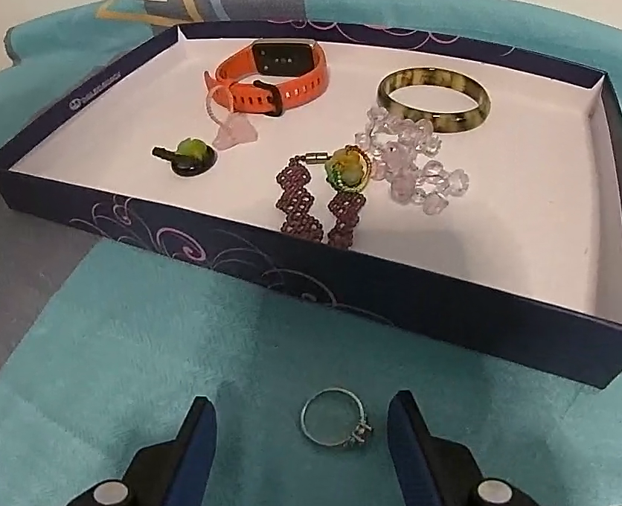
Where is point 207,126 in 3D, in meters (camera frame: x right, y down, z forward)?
(-0.056, -0.070, 0.241)

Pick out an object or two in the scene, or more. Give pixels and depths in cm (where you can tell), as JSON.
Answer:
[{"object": "green bangle", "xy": [435, 100]}, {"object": "orange watch", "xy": [274, 77]}, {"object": "purple bead bracelet", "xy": [318, 199]}, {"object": "silver ring", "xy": [335, 417]}, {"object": "pink charm", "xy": [234, 133], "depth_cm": 22.0}, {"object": "dark blue tray", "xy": [446, 300], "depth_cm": 12.3}]

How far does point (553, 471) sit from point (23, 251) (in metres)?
0.236

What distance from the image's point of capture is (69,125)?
244 millimetres

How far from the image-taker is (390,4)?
0.972ft

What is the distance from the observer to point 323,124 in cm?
22.9

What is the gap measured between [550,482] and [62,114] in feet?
0.971

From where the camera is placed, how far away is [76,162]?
23.7cm

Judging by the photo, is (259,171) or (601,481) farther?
(259,171)

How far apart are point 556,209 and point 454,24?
180 mm

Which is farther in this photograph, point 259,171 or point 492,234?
point 259,171

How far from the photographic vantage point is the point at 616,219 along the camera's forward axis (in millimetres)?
153

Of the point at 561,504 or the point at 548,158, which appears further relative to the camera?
the point at 548,158

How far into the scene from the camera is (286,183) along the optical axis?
7.77 inches

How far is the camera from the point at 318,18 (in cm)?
32.5

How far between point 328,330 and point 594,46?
273 mm

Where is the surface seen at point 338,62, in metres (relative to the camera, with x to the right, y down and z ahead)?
(0.018, -0.122, 0.274)

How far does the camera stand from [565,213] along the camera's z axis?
0.173m
